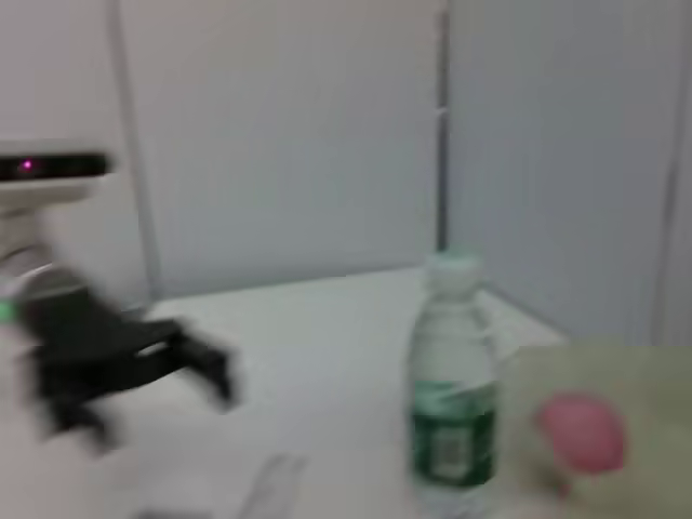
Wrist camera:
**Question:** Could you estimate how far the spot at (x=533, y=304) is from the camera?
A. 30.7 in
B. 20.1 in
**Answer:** A.

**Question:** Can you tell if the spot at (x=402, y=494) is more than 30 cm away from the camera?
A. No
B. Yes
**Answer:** B.

